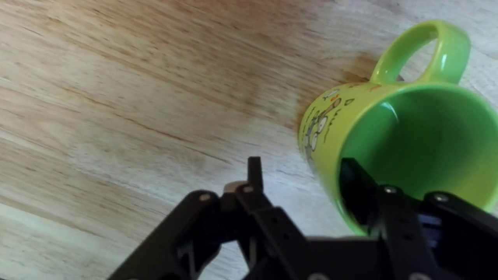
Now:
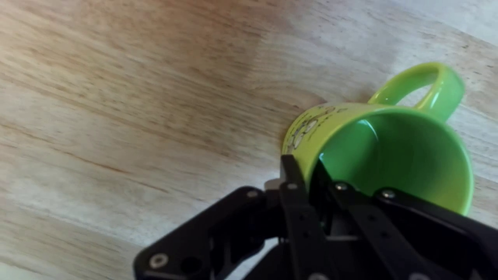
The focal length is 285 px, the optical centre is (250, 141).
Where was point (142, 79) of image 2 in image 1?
[207, 45]
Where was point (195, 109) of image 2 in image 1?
[261, 78]
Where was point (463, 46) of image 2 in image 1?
out of view
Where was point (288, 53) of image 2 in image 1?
[363, 21]
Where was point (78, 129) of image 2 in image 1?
[141, 95]
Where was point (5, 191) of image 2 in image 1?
[67, 156]
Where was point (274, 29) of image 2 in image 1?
out of view
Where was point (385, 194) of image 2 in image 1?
on the gripper
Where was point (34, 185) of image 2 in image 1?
[96, 151]
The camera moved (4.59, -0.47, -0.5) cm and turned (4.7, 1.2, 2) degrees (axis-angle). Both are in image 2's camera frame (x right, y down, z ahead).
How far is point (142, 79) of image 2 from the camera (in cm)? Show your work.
In image 1: (207, 45)
Lens distortion: small
Corrected for the turn = (207, 45) rotated by (-4.7, -1.2, -2) degrees = (199, 72)
Parallax in x = 199 - 142 = 57 px
Pixels from centre = 199 - 250 = -51 px
Depth = (focal length * move right - pixels from centre * move ahead) / parallax = (285 * 4.59 - (-51) * (-0.5)) / 57 = (1308.15 - 25.5) / 57 = 1282.65 / 57 = 22.5 cm
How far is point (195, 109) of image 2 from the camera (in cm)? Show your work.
In image 1: (261, 78)
Lens distortion: small
Corrected for the turn = (261, 78) rotated by (-4.7, -1.2, -2) degrees = (253, 102)
Parallax in x = 253 - 195 = 58 px
Pixels from centre = 253 - 250 = 3 px
Depth = (focal length * move right - pixels from centre * move ahead) / parallax = (285 * 4.59 - 3 * (-0.5)) / 58 = (1308.15 - (-1.5)) / 58 = 1309.65 / 58 = 22.6 cm
